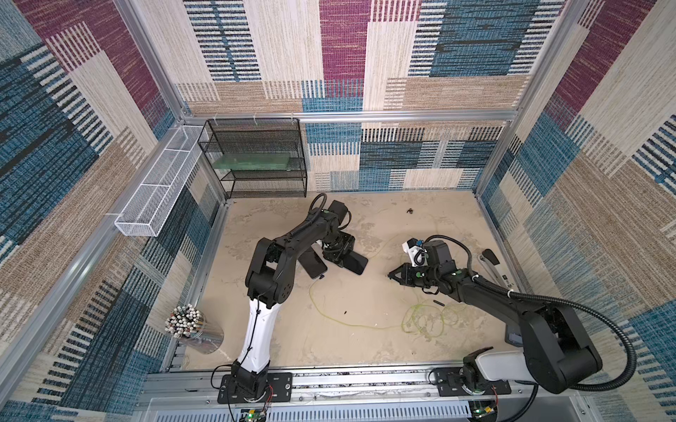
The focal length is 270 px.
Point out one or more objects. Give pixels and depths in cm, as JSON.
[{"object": "white wire mesh basket", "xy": [148, 206], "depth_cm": 73.1}, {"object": "green board on shelf", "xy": [221, 161], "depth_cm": 104.8}, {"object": "black wire mesh shelf", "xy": [256, 158], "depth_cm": 107.8}, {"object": "clear cup of coloured sticks", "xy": [187, 323], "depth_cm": 68.4}]
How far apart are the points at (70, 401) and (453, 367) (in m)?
0.915
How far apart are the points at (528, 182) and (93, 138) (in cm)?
127.9
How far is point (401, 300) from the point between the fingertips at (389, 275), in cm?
10.9
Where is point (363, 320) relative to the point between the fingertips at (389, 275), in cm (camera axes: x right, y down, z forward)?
-8.8, 14.5, -1.7
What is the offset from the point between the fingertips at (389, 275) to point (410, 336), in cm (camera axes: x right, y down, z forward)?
5.7, 18.4, -4.3
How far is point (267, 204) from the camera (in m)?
1.204
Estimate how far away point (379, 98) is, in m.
0.930
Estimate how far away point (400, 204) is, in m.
1.198
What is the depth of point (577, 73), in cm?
73.7
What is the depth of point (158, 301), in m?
0.831
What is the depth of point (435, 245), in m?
0.719
